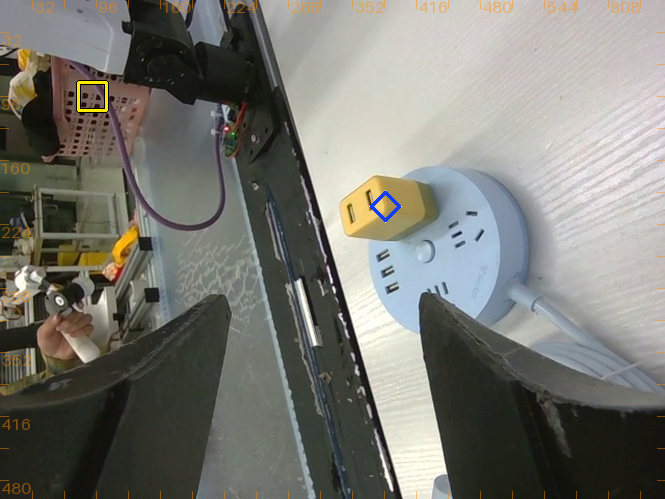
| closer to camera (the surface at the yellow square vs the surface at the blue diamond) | the surface at the blue diamond |
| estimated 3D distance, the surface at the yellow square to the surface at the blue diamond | 795 mm |
